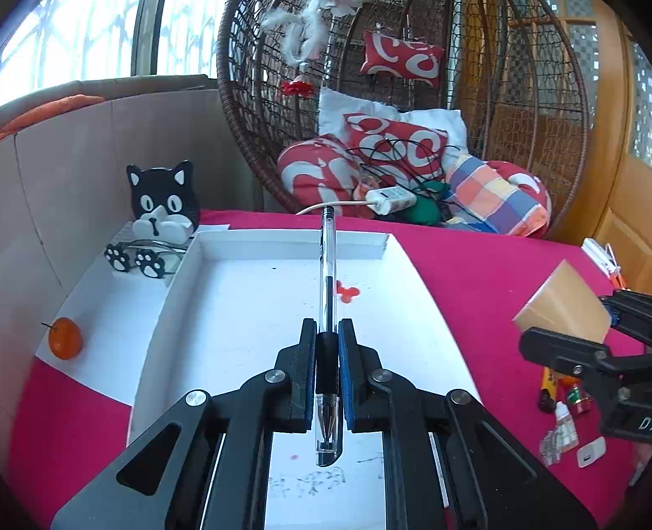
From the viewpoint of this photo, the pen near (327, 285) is 13.2 centimetres away.
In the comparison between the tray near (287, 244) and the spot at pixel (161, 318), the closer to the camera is the spot at pixel (161, 318).
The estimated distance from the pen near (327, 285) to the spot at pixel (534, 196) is 62.6 centimetres.
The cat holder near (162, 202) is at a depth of 29.5 centimetres.
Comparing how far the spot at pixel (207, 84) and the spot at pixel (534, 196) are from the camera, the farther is the spot at pixel (207, 84).
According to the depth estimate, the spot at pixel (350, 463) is 14.7 centimetres from the camera.
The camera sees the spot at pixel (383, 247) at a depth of 34.3 centimetres.
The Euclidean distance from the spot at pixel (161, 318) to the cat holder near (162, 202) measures 19.1 centimetres.
